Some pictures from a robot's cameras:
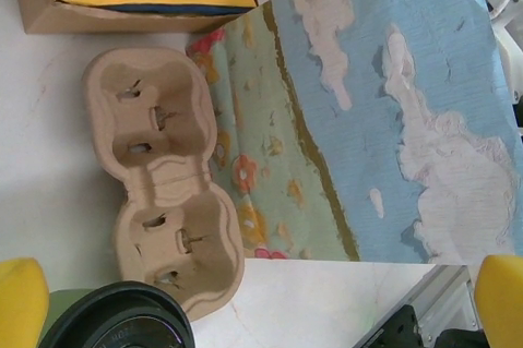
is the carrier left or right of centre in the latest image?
left
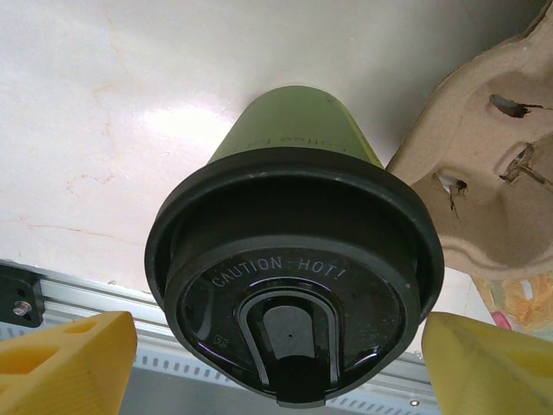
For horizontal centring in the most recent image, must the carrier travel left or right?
left
